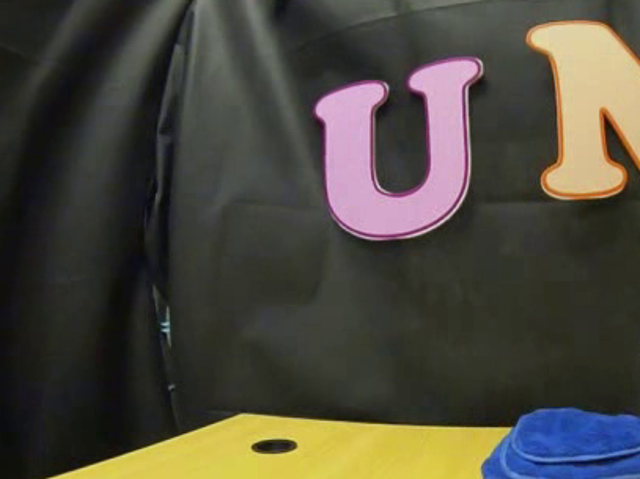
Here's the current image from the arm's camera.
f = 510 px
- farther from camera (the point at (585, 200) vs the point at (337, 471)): The point at (585, 200)
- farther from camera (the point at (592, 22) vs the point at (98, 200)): The point at (98, 200)
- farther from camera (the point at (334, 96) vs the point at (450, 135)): The point at (334, 96)
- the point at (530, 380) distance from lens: 69 cm
